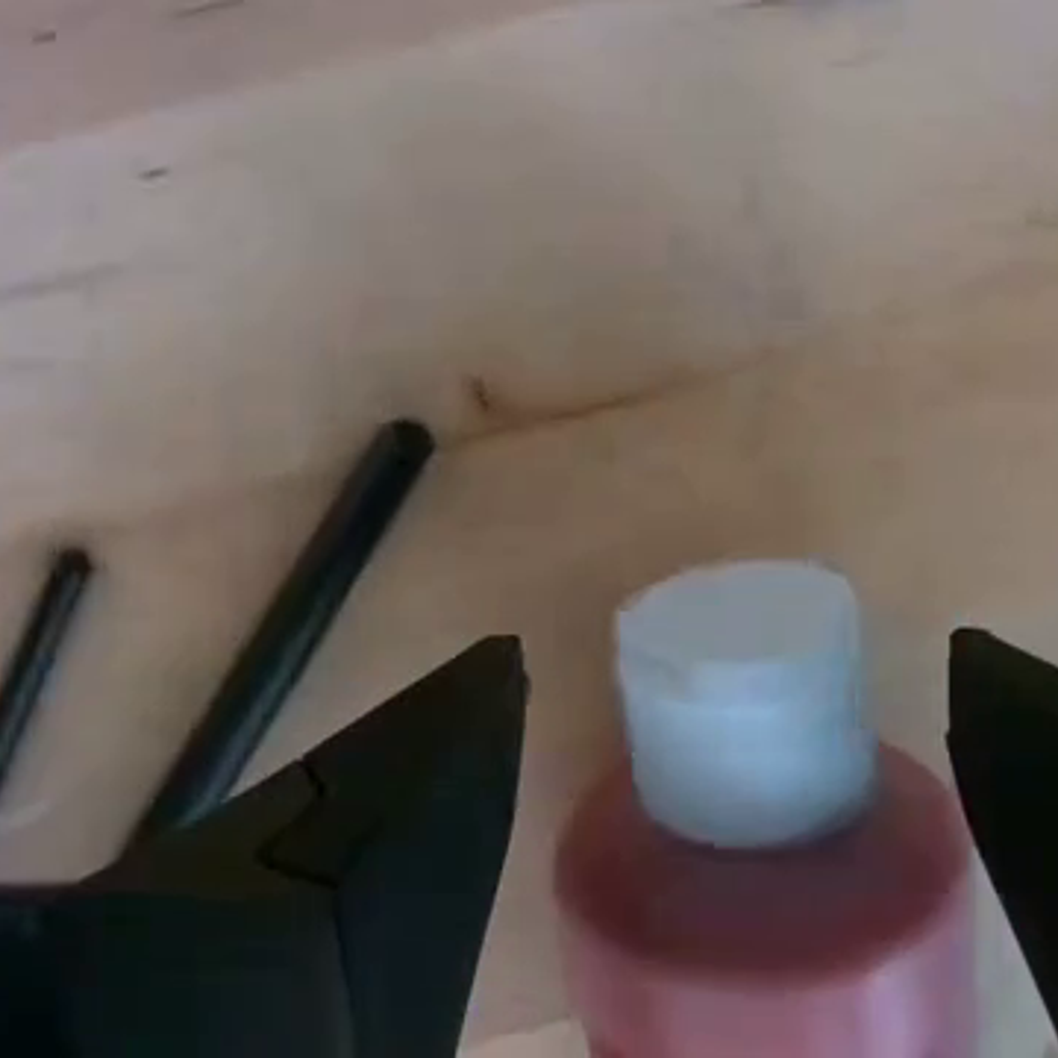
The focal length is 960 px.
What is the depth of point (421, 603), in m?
0.126
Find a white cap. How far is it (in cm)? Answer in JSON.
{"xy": [742, 633], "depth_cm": 10.3}
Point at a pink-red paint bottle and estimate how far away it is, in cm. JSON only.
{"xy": [762, 853], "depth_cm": 10.5}
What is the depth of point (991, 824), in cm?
9.7
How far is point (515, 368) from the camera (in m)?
0.121
